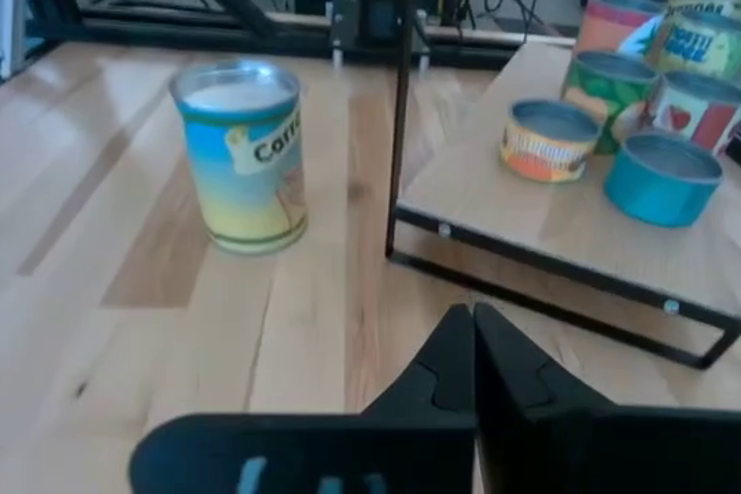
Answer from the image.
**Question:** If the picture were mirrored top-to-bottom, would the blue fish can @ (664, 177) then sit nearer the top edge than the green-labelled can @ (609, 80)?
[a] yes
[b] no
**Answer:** [a]

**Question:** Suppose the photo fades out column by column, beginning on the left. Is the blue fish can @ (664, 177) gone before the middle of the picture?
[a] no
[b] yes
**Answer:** [a]

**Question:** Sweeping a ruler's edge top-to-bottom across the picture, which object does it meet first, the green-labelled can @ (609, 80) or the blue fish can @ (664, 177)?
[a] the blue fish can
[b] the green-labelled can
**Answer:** [b]

